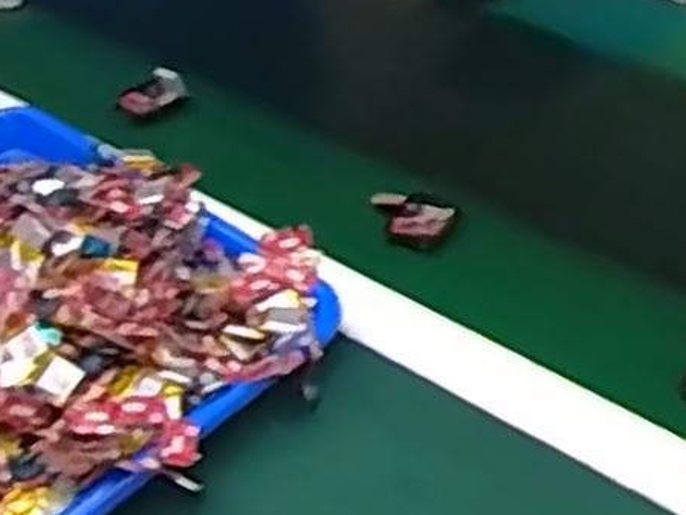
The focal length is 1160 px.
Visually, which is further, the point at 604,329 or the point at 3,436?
the point at 604,329

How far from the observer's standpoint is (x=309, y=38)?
4.522 feet

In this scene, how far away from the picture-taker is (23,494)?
1.842 ft

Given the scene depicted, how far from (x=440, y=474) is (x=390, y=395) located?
0.158 feet

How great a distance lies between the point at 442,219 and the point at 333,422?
163 millimetres

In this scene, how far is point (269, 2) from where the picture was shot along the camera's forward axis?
4.405 ft

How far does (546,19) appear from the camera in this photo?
0.931 meters

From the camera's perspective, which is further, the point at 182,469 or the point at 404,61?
the point at 404,61

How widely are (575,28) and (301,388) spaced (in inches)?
19.04

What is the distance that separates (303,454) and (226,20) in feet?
2.753

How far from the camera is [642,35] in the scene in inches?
37.68

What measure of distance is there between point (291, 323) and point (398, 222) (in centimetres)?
11.3

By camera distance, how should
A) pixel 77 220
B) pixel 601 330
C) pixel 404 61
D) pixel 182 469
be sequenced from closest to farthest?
pixel 182 469, pixel 77 220, pixel 601 330, pixel 404 61

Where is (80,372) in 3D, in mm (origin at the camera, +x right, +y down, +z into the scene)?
(-125, 55, 586)

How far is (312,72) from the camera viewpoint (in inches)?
55.18

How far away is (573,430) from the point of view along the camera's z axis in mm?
587

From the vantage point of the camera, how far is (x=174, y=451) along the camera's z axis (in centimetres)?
55.6

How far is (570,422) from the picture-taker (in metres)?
0.591

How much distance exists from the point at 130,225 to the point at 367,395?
156mm

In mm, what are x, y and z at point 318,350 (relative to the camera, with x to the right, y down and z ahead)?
(-11, 47, 598)

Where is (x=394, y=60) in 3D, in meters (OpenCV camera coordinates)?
(0.064, -0.238, 1.400)

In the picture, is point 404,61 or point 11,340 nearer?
point 11,340

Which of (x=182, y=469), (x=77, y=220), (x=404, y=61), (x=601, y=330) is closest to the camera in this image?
(x=182, y=469)
